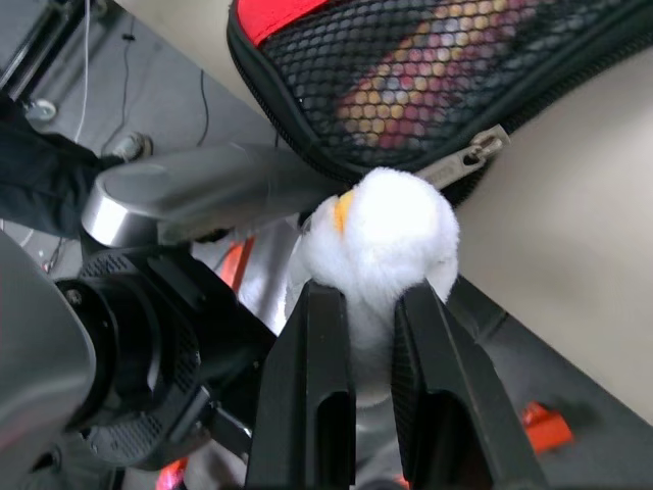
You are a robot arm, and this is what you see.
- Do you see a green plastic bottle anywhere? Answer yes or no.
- No.
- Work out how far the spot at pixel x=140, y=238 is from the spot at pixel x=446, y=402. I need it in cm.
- 31.6 centimeters.
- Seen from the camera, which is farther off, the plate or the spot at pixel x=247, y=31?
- I don't see any plate in this image.
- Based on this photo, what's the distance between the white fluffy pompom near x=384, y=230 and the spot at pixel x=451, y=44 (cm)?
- 8.5 centimeters.
